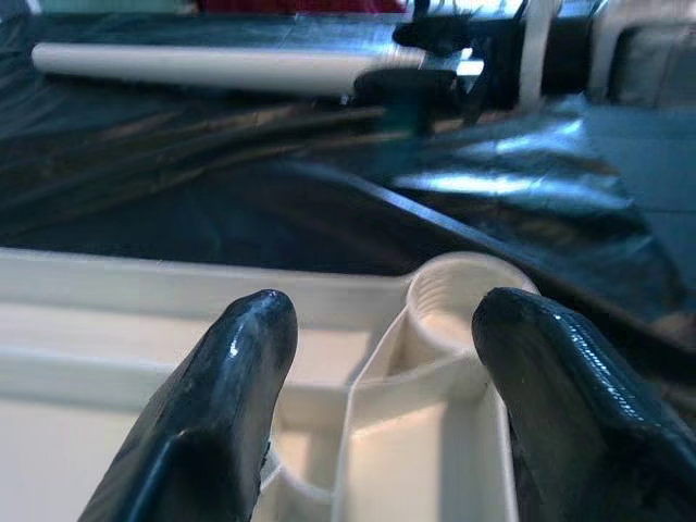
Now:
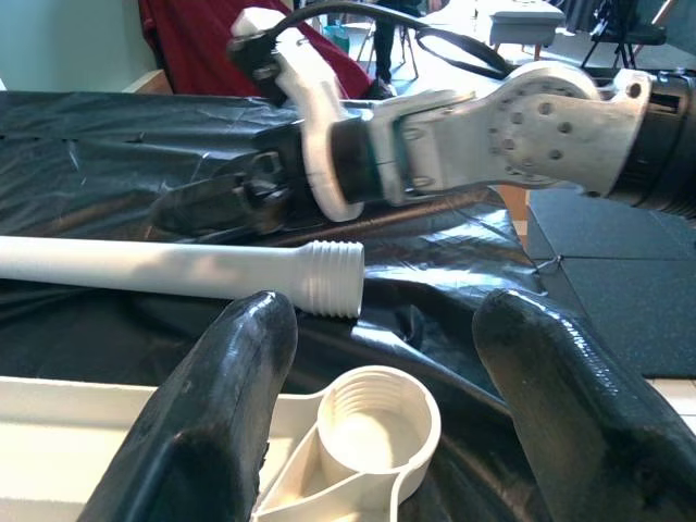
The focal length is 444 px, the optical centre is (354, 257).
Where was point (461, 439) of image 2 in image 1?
hidden
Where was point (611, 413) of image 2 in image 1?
on the gripper
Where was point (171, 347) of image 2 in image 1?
[238, 246]
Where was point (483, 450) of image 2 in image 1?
hidden
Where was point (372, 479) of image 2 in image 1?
[466, 362]
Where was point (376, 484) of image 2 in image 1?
[470, 368]
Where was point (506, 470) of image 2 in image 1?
hidden
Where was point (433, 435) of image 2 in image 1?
hidden
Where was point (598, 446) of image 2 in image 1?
on the gripper
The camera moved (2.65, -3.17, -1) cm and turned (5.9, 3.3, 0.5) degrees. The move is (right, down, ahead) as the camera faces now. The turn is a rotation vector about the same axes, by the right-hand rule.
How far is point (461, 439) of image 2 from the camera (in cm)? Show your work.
Same point in image 1: hidden, so can't triangulate
Depth ≈ 21.5 cm
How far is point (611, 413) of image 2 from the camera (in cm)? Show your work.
Same point in image 1: it moves with the camera, so can't triangulate
Depth ≈ 6.0 cm
